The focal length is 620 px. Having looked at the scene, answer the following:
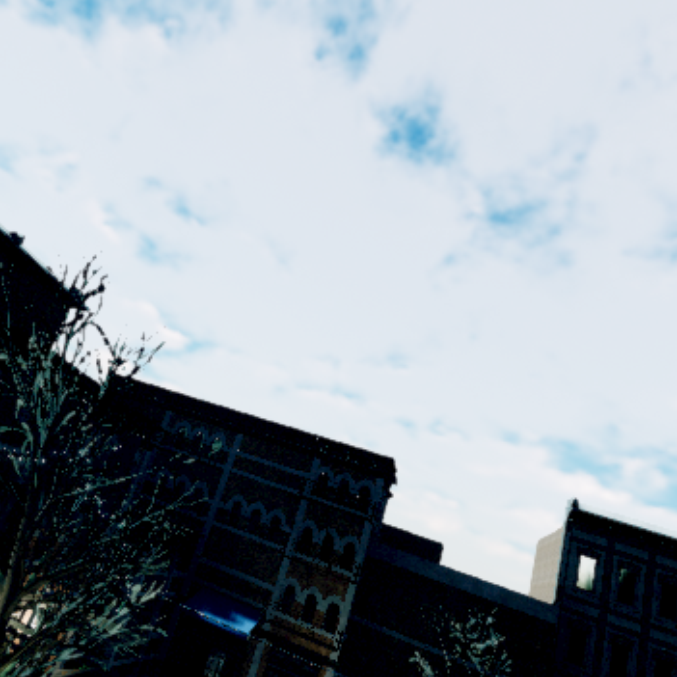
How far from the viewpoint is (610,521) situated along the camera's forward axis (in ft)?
101

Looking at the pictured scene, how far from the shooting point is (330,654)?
1056 inches

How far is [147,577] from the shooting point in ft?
80.9

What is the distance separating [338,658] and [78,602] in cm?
2135

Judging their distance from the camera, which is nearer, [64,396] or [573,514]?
[64,396]

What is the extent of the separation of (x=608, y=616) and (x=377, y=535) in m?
10.6

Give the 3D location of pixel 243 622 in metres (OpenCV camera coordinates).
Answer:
(-4.19, 11.71, 26.54)

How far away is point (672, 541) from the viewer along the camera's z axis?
3019cm

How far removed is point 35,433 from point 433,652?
81.1ft

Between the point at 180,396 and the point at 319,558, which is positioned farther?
the point at 180,396

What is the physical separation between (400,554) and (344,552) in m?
3.10

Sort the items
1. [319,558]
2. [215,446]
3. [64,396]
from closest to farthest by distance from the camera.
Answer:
[64,396] < [319,558] < [215,446]

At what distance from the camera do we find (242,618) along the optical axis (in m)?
26.8

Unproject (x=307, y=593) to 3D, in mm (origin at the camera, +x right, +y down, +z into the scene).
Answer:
(-1627, 10922, 27876)

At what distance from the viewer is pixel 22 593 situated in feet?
27.2

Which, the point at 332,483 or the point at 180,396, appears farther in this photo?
the point at 180,396

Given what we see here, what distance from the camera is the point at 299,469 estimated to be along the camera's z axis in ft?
97.9

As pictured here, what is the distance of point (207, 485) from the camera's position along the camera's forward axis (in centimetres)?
2996

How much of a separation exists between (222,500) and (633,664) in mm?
18591

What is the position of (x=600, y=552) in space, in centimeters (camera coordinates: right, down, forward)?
(1142, 952, 3088)

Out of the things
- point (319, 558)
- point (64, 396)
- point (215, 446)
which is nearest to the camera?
point (64, 396)

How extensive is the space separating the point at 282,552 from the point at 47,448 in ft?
66.9

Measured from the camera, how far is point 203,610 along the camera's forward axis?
26362 mm
